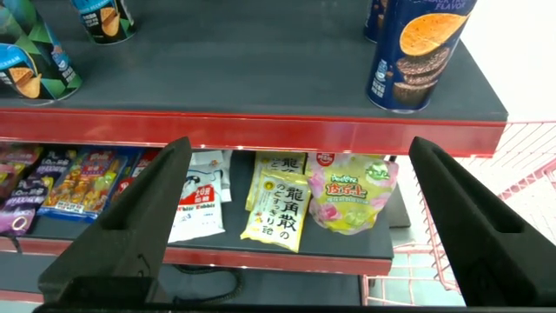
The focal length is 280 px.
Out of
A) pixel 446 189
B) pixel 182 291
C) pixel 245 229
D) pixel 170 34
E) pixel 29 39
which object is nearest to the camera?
pixel 446 189

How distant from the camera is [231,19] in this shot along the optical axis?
1.468 feet

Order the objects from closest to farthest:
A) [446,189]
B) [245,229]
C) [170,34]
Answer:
[446,189] → [170,34] → [245,229]

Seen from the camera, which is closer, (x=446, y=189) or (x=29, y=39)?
(x=446, y=189)

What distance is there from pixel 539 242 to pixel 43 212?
90.9cm

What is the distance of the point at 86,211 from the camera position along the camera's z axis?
0.688 meters

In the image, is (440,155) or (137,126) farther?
(137,126)

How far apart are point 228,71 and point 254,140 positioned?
0.105 m

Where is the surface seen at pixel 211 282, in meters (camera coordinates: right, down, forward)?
(-0.223, 0.434, 0.974)

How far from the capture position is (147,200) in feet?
0.288

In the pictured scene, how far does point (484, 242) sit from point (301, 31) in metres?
0.395

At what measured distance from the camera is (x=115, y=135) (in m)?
0.310

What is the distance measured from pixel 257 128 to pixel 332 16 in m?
0.264

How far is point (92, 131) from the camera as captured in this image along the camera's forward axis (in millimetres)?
311

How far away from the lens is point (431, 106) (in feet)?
0.971

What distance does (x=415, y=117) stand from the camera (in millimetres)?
290

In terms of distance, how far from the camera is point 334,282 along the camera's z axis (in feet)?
3.179

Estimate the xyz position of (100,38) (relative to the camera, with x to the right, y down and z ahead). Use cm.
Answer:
(-24.8, -16.5, 39.7)

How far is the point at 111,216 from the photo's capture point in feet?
0.263

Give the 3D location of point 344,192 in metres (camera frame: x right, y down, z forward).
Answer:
(0.143, 0.077, 0.598)

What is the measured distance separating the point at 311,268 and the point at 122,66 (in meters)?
0.572

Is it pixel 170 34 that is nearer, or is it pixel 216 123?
pixel 216 123

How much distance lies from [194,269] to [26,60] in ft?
2.816
